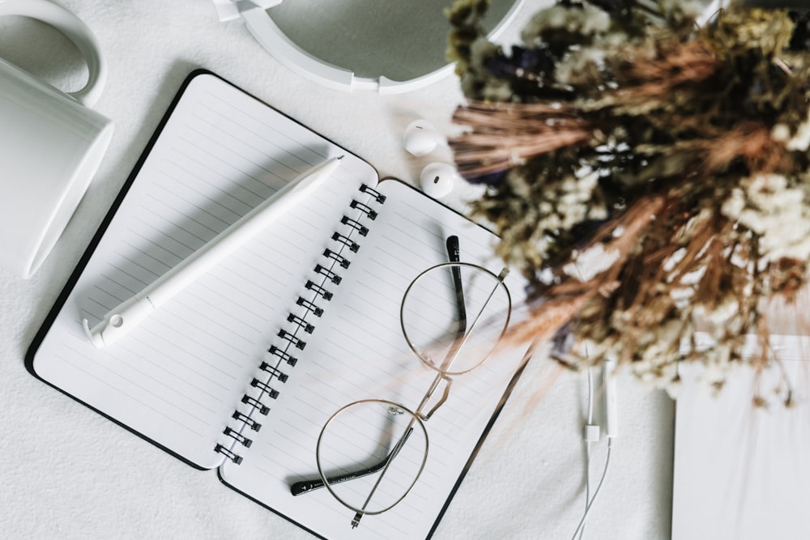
> Before I do anything, I need to know how wide the metal spiral binding at pixel (301, 322) is.
0.5 in.
> How much does the lined notebook page at pixel (221, 304) measure along its longest side?
Options: 13.2 in | 6.4 in
6.4 in
> For my lab report, what is the width of the round eyeglass lens at pixel (372, 454)?
Options: 0.9 in | 4.3 in | 0.4 in | 2.0 in
2.0 in
> Do you know how wide the lined notebook page at pixel (221, 304) is?
Options: 0.7 in | 1.3 in | 3.6 in | 2.1 in
3.6 in
> Set the gripper width for the white pen: how wide is it?
0.4 in.
> Could you tell me how far apart the eyeglass frame at pixel (424, 401) and the lined notebook page at pixel (221, 304) really are?
Options: 2.2 in | 4.2 in
4.2 in
